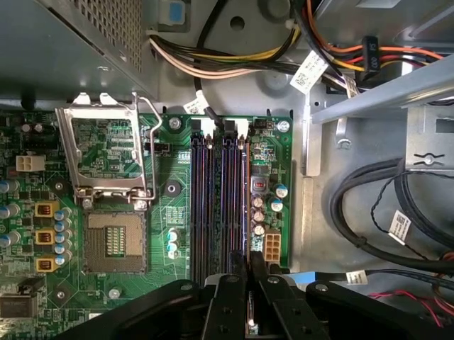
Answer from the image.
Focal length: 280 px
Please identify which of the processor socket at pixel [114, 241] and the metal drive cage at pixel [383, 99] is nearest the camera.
metal drive cage
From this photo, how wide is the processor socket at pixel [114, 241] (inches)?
1.6
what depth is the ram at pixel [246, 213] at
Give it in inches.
7.1
